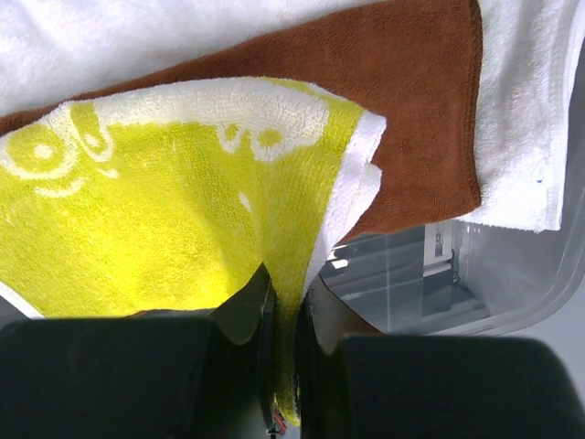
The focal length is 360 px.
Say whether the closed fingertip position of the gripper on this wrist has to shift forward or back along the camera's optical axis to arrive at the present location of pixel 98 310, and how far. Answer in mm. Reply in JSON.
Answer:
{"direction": "forward", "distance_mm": 44}

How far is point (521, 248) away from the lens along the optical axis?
0.947ft

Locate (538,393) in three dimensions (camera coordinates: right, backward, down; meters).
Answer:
(0.021, -0.030, 0.015)

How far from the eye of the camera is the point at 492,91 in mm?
225

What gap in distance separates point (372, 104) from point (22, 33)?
19.1cm

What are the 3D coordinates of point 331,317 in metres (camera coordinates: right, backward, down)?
(0.009, -0.082, 0.023)

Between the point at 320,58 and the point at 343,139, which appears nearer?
the point at 343,139

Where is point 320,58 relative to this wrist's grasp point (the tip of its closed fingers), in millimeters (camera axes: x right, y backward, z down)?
(18, -54, -109)

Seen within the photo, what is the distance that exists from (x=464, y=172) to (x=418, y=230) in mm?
95

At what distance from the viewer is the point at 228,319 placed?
3.09 inches

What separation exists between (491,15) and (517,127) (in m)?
0.066

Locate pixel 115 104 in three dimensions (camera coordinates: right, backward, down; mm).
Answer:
(-74, -147, -47)

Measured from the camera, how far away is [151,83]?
0.196 meters

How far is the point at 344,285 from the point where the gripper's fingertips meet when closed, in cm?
21.5

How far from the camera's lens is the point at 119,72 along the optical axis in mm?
197

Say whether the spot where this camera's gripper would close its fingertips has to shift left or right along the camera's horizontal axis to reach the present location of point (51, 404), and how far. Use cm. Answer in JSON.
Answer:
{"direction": "left", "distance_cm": 1.7}

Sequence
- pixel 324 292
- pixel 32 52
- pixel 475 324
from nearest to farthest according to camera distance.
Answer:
pixel 324 292 < pixel 32 52 < pixel 475 324

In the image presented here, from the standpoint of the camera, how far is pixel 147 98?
144 mm

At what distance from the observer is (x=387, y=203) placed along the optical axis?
0.839 ft

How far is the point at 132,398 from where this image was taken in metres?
0.029

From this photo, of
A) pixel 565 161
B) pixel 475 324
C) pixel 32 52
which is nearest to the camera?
pixel 32 52

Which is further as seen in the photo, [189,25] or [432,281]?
[432,281]

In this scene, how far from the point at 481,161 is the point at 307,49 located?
140 millimetres

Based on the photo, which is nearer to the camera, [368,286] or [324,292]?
[324,292]

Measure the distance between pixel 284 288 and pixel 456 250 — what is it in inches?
11.90

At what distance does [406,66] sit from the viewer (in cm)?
21.0

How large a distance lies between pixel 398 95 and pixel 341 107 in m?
0.126
